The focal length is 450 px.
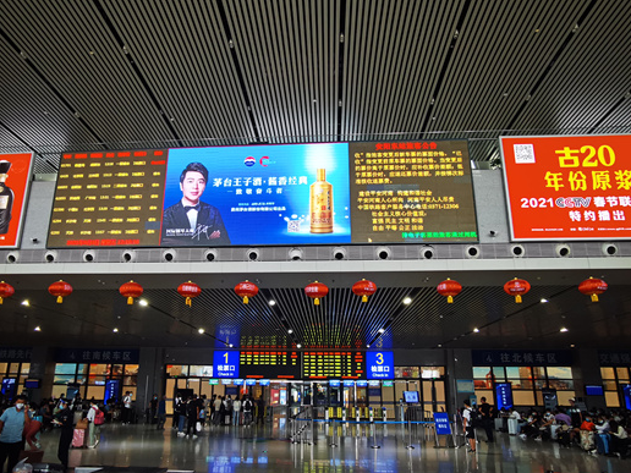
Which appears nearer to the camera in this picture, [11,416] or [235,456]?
[11,416]

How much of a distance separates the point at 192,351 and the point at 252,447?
13.9 meters

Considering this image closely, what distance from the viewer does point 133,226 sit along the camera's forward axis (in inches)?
326

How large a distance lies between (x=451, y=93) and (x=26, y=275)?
8.98m

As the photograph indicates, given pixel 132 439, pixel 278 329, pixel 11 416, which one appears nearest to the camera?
pixel 11 416

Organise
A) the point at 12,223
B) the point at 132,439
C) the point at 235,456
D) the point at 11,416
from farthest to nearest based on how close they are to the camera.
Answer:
the point at 132,439
the point at 235,456
the point at 12,223
the point at 11,416

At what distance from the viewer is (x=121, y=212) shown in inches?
330

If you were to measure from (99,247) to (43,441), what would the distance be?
9089mm

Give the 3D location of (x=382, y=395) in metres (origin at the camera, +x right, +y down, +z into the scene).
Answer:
(3.72, 9.05, 25.30)

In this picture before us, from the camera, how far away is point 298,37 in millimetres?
7686

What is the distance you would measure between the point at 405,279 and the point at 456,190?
190 centimetres

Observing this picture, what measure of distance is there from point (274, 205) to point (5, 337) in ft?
69.9

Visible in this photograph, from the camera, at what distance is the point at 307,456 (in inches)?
436

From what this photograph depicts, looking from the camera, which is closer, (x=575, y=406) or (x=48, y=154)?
(x=48, y=154)

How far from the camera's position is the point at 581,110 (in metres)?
9.67

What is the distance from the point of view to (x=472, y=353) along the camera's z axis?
84.1ft

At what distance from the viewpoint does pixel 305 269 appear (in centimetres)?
825

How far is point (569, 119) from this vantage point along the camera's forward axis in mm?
9944

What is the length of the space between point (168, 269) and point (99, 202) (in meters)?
1.93

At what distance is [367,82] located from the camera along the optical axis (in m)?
8.71

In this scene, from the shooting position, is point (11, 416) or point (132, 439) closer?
point (11, 416)

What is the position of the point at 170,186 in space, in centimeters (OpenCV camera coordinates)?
(-281, -95, 853)

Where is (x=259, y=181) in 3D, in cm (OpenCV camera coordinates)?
(-107, -102, 845)
